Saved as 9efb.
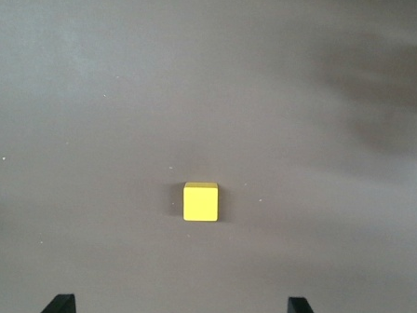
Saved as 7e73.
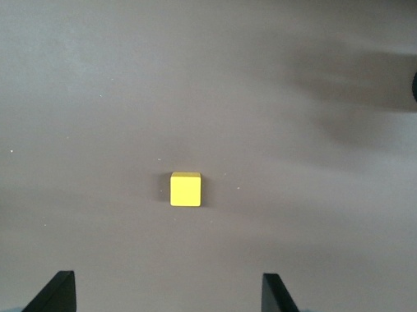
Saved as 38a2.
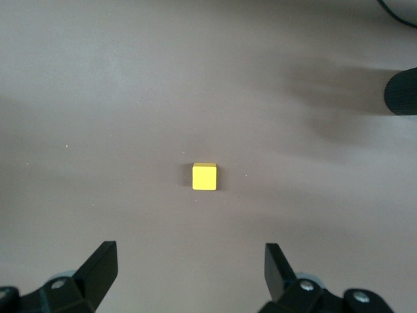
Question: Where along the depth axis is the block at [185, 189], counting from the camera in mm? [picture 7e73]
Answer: 526

